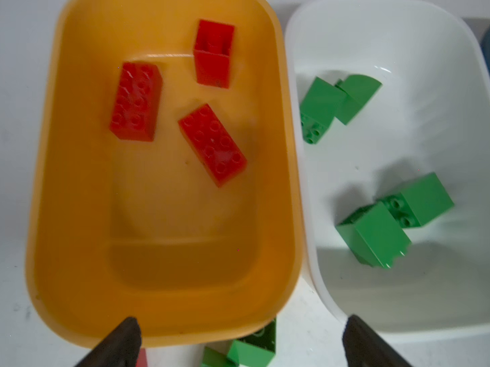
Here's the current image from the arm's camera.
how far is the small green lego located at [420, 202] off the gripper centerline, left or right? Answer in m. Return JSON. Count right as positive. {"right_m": 0.151}
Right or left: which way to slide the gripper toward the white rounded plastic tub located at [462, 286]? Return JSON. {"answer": "right"}
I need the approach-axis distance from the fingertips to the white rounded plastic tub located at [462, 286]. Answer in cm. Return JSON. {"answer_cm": 6.8}
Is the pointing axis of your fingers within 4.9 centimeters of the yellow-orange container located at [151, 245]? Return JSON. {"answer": false}
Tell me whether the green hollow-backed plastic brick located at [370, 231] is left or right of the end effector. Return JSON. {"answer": "right"}
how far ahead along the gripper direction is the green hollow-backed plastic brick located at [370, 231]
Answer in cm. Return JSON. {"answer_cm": 8.7}
